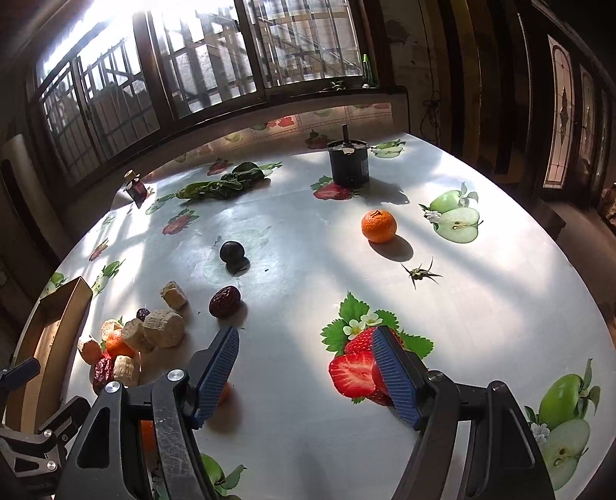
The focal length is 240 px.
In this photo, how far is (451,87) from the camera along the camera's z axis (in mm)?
785

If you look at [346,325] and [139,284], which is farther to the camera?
[139,284]

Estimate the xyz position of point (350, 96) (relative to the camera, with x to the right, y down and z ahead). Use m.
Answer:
(0.231, -0.849, 0.947)

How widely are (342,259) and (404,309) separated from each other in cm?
7.7

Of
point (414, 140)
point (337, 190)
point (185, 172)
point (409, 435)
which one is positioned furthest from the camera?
point (185, 172)

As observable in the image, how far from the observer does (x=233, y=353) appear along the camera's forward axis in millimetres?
101

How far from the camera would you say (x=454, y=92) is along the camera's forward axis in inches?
30.66

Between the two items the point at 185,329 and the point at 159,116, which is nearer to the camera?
the point at 185,329

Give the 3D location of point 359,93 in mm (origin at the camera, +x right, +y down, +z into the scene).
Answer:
(278, -867, 933)

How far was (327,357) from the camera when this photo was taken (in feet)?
0.499

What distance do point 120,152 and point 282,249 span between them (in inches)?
67.95

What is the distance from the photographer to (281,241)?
25.9 cm

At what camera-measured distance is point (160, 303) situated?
223mm

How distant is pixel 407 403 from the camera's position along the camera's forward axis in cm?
6.7

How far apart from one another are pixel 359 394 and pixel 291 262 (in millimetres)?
140

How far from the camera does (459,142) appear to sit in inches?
37.18

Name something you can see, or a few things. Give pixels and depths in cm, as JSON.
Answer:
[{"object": "black cup", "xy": [349, 164], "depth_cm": 30.3}, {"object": "dark plum", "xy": [232, 251], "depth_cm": 23.7}, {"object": "fruit stem", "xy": [420, 273], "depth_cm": 18.5}, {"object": "date", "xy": [224, 301], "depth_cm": 18.8}]

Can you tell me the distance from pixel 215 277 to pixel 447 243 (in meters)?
0.241
